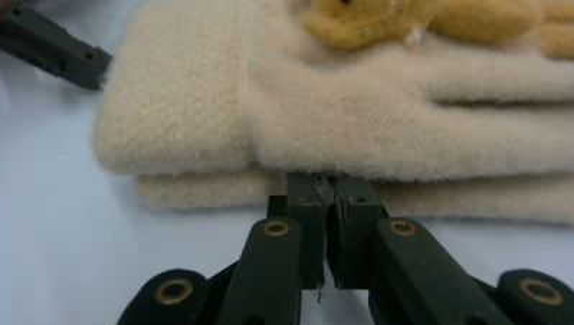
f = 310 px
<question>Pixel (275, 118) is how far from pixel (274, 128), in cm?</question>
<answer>About 1.0 cm</answer>
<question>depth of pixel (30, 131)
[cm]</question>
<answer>About 14.7 cm</answer>
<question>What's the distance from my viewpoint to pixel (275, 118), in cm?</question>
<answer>About 10.2 cm</answer>
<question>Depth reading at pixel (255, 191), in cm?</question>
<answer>About 9.8 cm</answer>
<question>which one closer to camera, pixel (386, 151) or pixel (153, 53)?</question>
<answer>Pixel (386, 151)</answer>
